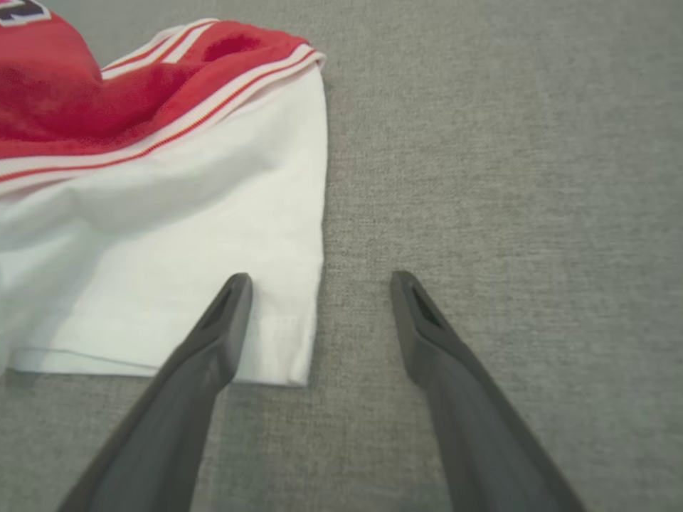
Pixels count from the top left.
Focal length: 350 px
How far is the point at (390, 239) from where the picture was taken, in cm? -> Approx. 11.0 centimeters.
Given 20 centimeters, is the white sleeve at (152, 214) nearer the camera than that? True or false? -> True.
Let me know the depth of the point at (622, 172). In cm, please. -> Approx. 11.2 centimeters.
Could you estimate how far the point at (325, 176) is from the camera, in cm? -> Approx. 12.1 centimeters.
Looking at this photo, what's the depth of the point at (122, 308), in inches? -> Approx. 4.3 inches.
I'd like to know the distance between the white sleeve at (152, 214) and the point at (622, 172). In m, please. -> Approx. 0.151 meters.
